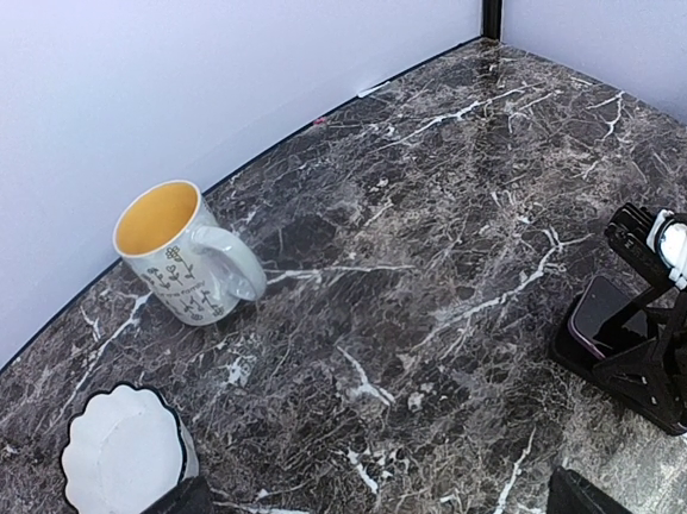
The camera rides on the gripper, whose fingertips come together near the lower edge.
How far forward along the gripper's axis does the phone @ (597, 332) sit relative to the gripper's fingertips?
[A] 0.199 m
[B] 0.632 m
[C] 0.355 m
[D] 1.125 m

[A] 0.199 m

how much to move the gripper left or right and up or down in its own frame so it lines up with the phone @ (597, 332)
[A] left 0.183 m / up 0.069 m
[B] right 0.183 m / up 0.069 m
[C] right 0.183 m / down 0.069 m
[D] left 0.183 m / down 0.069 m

[C] right 0.183 m / down 0.069 m

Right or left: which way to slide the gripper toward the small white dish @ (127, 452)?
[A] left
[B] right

[A] left

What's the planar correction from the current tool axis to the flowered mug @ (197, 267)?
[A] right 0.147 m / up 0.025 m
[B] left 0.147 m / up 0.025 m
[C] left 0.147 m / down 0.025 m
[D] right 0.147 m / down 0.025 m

[C] left 0.147 m / down 0.025 m

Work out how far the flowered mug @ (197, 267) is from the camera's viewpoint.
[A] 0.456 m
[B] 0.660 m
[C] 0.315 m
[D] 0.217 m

[C] 0.315 m

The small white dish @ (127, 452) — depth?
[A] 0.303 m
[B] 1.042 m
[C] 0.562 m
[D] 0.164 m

[A] 0.303 m

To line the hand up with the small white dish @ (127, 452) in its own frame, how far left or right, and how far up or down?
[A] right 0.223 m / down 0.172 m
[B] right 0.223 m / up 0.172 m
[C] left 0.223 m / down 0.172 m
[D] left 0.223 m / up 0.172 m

[C] left 0.223 m / down 0.172 m

